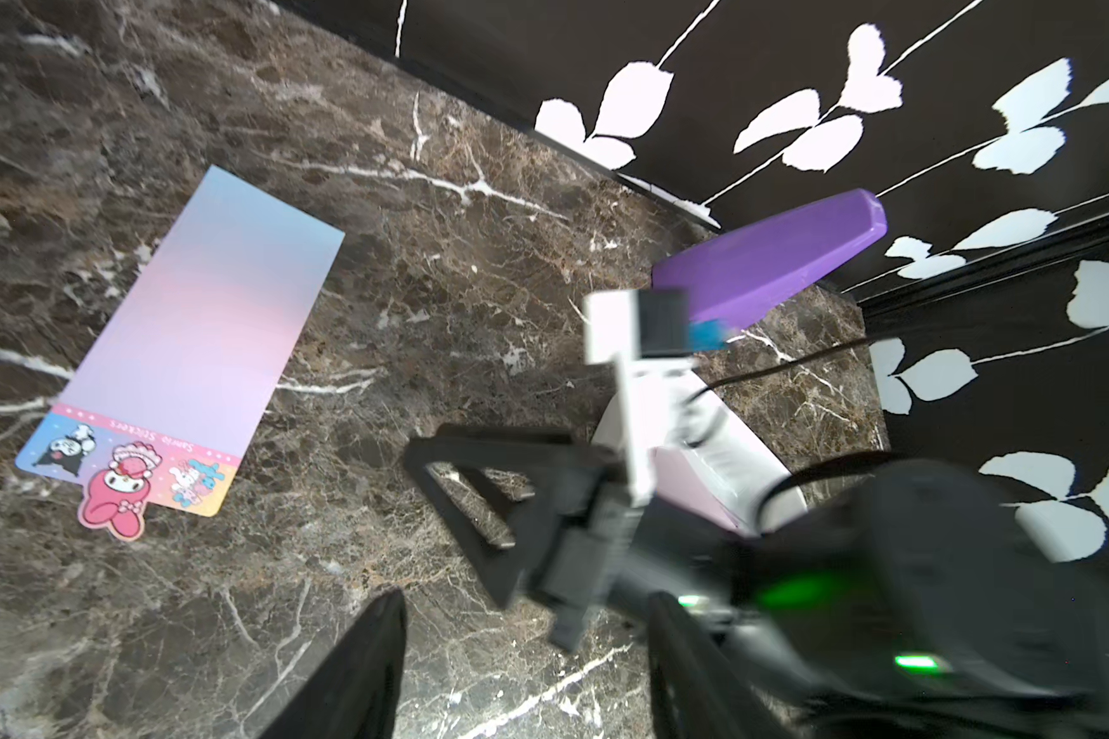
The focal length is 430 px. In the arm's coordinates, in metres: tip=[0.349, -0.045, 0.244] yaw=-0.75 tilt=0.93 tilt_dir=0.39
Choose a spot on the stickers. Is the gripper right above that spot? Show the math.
Stickers: pixel (202, 330)
Spot straight below the gripper: (349, 559)
Error right in the image ≈ -0.107 m
Error up in the image ≈ 0.133 m
Image right, in the arm's axes = (cos(yaw), sin(yaw)) = (cos(-0.75), sin(-0.75)) = (0.732, -0.682)
Image up, in the arm's axes = (-sin(yaw), cos(yaw)) = (0.682, 0.732)
Move = error right * image right + error up * image up = -0.107 * (0.732, -0.682) + 0.133 * (0.682, 0.732) = (0.012, 0.170) m
New position = tip + move = (0.349, -0.045) + (0.012, 0.170) = (0.361, 0.125) m
Length of the move = sqrt(0.012^2 + 0.170^2) = 0.170 m
Lined up (within 0.02 m)? 0.170 >= 0.02, so no
